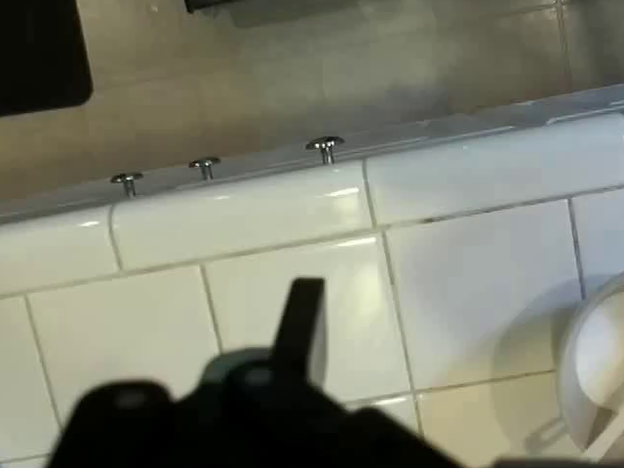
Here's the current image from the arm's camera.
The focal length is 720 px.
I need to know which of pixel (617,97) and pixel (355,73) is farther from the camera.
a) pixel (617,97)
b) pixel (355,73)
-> b
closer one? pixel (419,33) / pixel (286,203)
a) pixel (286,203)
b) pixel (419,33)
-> a
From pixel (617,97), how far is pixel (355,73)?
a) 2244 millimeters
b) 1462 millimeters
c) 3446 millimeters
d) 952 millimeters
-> d
